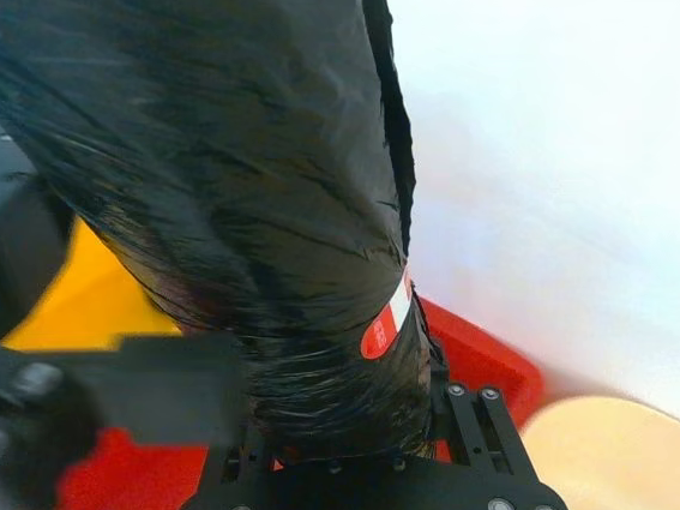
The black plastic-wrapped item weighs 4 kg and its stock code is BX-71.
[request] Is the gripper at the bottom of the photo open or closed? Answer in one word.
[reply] Open
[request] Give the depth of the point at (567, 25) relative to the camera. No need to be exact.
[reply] 166mm
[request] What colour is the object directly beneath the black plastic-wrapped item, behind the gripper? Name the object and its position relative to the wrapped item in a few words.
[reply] A red container, beneath the wrapped item
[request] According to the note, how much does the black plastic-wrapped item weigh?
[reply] 4 kg
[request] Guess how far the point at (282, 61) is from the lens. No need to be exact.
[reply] 60mm
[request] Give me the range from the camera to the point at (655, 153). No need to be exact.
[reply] 171mm
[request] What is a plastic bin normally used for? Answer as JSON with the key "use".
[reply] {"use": "holding or storing items"}
